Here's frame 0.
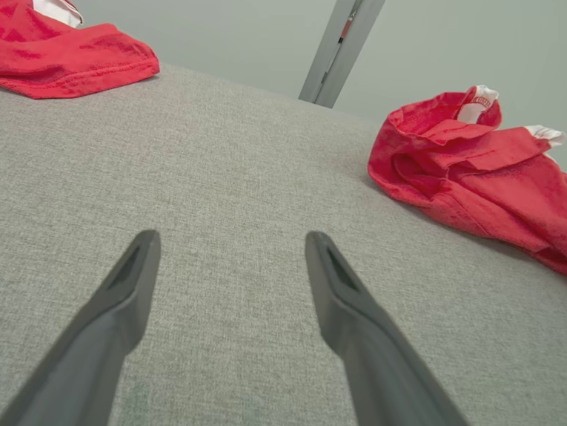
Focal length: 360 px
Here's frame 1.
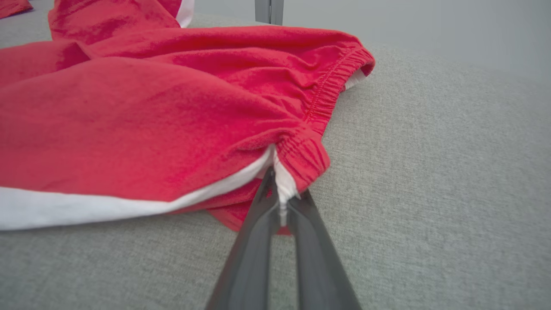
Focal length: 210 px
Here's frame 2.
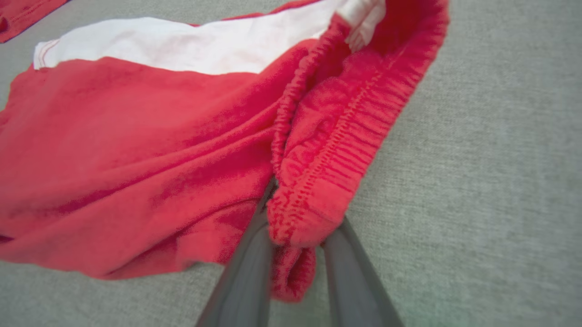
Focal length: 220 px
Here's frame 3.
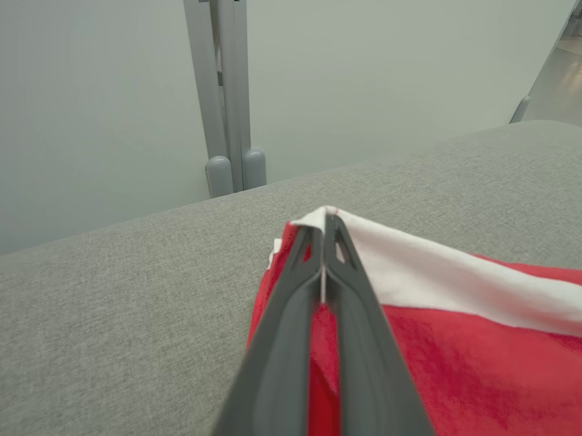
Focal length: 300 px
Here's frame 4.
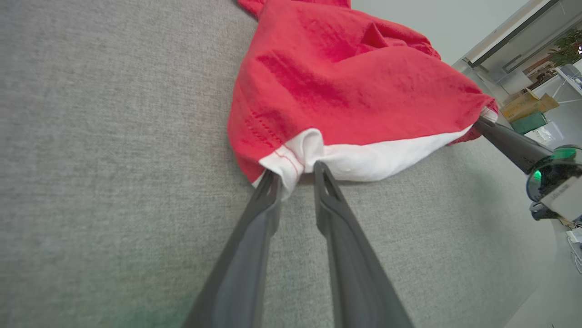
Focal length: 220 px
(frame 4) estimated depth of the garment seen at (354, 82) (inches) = 5.7
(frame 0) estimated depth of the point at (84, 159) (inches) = 8.5
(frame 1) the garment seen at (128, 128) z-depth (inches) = 4.7
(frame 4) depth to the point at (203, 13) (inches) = 6.0
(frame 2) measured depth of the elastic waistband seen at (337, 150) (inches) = 2.9
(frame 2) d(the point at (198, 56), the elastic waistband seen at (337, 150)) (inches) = 4.0
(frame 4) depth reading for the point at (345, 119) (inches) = 5.7
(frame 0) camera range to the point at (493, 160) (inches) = 12.2
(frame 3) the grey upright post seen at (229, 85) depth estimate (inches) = 18.0
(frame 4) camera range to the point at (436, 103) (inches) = 8.0
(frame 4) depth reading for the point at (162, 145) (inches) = 3.8
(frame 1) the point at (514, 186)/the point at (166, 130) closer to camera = point at (166, 130)
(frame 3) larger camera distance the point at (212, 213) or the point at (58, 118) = point at (58, 118)
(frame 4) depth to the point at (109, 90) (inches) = 3.8
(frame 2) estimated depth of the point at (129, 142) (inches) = 4.2
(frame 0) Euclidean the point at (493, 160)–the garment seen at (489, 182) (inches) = 0.7
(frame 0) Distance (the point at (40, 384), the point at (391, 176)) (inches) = 11.4
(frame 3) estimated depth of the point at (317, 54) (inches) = 19.1
